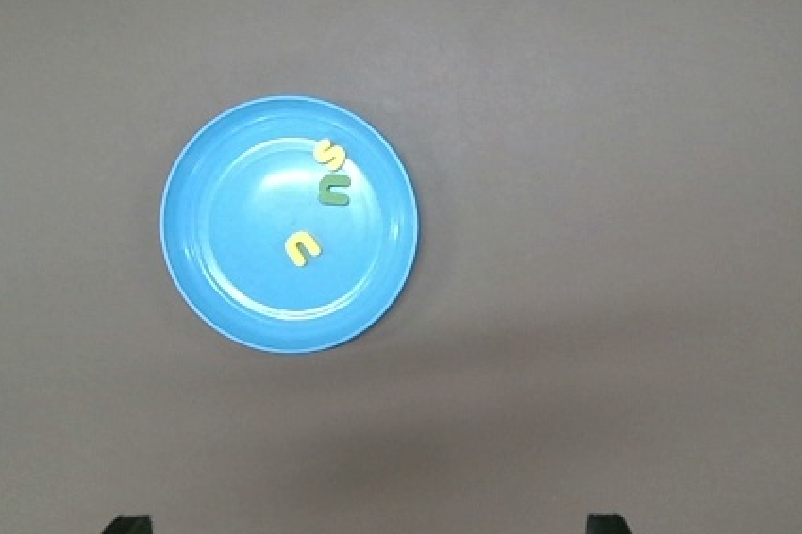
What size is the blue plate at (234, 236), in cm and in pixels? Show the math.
Actual size ≈ 20.0 cm
Edge pixels: (161, 225), (419, 225)
Size in the image = 419 − 161 = 258 px
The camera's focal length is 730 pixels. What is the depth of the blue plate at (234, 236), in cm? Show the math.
Depth = focal length × actual size / size in the image = 730 × 20.0 / 258 = 56.6 cm
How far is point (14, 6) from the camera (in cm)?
57.5
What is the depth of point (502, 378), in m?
0.593
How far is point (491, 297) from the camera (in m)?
0.589
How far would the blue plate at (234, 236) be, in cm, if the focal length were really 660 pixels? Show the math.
Depth = focal length × actual size / size in the image = 660 × 20.0 / 258 = 51.2 cm
